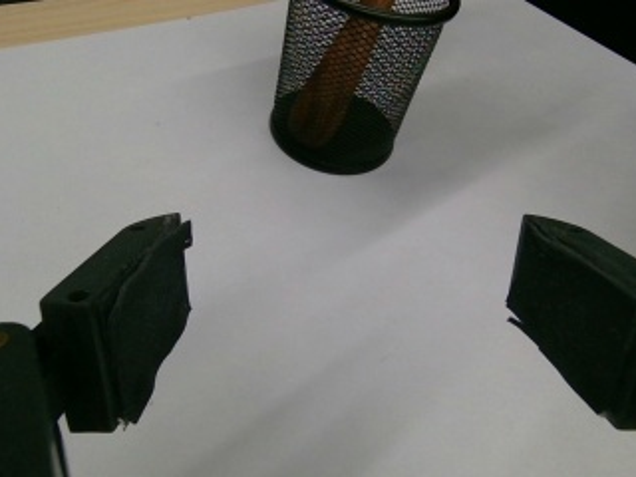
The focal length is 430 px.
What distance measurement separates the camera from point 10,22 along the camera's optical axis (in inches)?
13.15

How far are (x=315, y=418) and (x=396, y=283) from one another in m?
0.08

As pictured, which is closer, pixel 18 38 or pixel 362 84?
pixel 362 84

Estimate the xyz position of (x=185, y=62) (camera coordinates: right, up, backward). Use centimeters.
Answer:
(-9.4, 12.5, -30.7)

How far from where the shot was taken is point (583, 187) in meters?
0.30

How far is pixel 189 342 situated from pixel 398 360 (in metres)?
0.09

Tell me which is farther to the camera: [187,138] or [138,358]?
[187,138]

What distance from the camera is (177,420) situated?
165mm

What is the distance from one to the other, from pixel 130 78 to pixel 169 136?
6.3 centimetres

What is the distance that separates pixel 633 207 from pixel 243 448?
0.30 meters

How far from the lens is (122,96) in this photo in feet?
0.89

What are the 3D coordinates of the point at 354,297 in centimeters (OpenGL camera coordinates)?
(1.8, -2.9, -21.3)

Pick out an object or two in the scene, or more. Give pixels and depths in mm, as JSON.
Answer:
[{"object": "cup", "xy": [352, 90], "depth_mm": 221}]

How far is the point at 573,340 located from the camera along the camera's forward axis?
0.08 meters

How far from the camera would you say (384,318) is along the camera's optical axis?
8.22 inches

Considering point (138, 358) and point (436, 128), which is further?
point (436, 128)

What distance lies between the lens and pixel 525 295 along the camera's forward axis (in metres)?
0.10

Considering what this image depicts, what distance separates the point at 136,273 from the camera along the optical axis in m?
0.08
